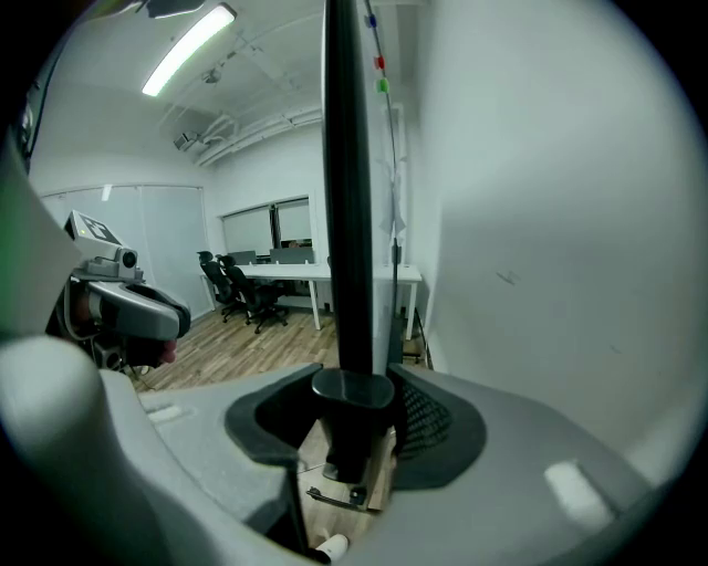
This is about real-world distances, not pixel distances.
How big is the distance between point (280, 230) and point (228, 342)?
215.7 cm

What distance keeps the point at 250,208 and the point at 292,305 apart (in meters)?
2.12

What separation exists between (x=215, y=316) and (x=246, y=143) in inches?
130.45

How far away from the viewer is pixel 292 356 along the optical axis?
193.8cm

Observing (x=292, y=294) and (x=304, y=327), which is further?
(x=292, y=294)

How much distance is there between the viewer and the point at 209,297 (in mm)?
2969

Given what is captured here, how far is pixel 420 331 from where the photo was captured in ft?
7.39

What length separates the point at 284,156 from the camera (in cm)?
240.8

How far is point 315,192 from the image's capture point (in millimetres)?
2587

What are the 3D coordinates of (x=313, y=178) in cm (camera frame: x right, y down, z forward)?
(-69.0, -175.8, 250.7)

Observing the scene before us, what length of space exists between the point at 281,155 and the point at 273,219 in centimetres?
119.1

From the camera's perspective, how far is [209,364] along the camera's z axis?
63.65 inches

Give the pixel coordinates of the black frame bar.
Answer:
(345,188)

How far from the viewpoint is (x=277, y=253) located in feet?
9.78

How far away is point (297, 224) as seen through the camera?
2.91 m

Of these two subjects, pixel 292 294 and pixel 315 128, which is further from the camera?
pixel 292 294

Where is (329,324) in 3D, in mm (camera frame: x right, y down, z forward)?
(-411, 667, 2630)
